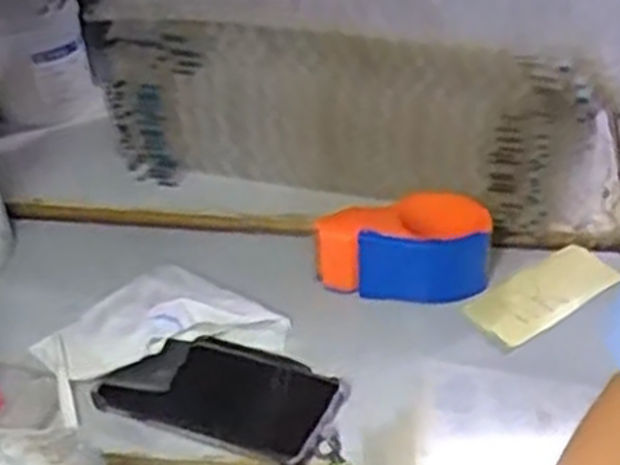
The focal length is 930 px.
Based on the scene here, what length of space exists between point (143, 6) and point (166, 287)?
0.819 ft

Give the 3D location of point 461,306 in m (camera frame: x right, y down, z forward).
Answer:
(0.124, 0.061, 0.749)

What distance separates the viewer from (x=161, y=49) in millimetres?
835

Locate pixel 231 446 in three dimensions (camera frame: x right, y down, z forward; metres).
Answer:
(-0.054, 0.150, 0.663)

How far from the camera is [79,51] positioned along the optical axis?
100.1cm

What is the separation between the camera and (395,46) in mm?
758

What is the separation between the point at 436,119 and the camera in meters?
0.790

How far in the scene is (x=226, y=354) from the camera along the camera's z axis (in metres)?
0.716

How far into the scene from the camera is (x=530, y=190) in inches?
29.69

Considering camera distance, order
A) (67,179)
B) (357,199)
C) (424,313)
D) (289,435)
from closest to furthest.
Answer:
1. (289,435)
2. (424,313)
3. (357,199)
4. (67,179)

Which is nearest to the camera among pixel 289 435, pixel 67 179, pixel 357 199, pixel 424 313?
pixel 289 435

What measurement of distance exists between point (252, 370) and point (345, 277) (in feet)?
0.343

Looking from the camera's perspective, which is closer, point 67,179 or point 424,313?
point 424,313

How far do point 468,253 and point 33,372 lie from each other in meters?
0.341

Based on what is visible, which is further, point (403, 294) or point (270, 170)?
point (270, 170)

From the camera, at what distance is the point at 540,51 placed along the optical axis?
69.1cm

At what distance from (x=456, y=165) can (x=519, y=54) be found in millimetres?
130

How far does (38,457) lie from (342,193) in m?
0.412

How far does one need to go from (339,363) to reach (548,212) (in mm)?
223

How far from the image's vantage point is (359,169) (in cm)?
82.7

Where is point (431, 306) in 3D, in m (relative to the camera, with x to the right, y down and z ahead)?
(0.099, 0.061, 0.753)

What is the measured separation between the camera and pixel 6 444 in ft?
1.702
